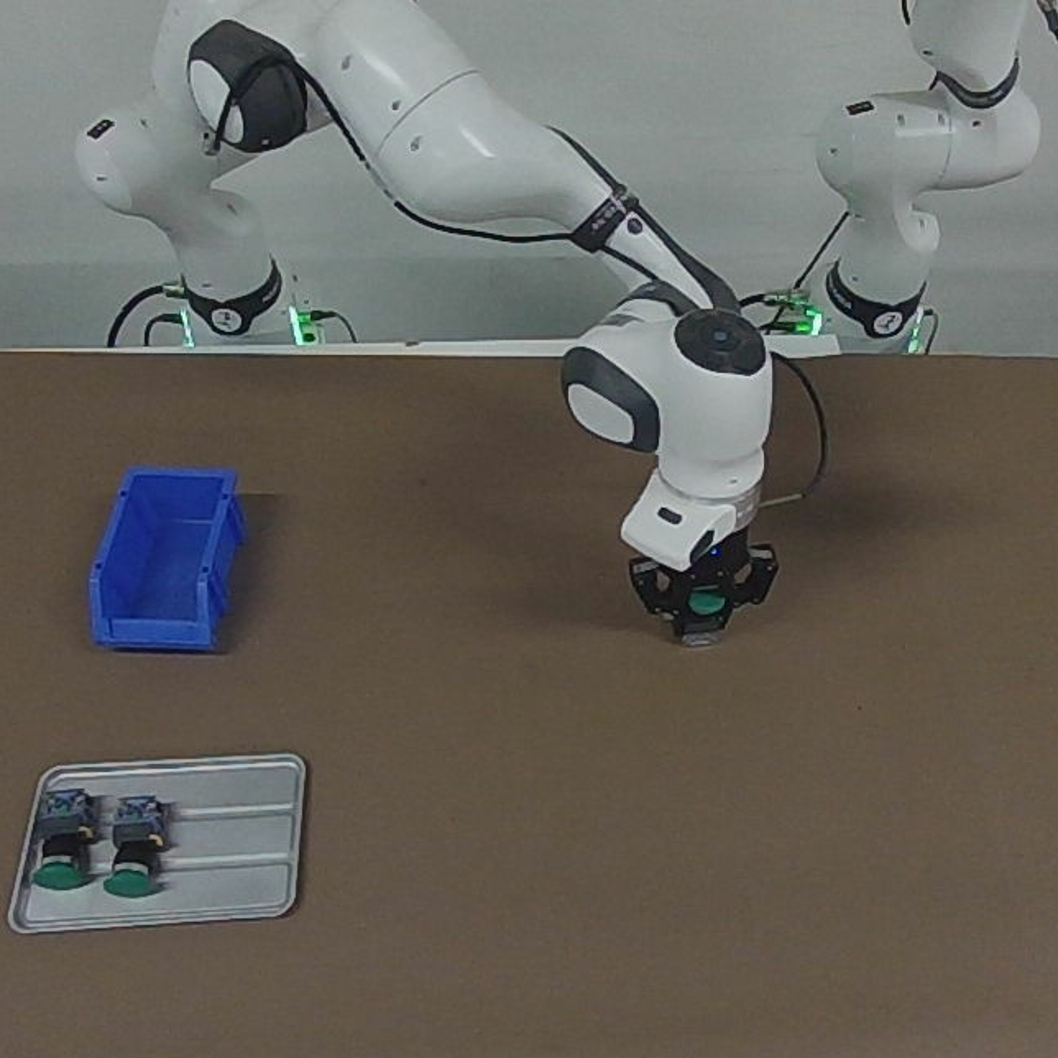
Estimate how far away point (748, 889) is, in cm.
86.9
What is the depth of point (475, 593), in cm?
104.1
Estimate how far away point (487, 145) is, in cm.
77.5
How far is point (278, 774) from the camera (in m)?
0.92
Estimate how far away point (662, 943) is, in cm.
84.1
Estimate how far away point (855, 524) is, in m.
1.10
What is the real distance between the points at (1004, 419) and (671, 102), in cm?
81.6
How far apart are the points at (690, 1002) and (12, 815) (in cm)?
60.6
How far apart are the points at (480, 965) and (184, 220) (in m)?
0.87
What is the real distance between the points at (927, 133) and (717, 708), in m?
0.67
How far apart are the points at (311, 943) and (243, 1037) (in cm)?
8.3
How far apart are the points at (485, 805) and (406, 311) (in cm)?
130.1
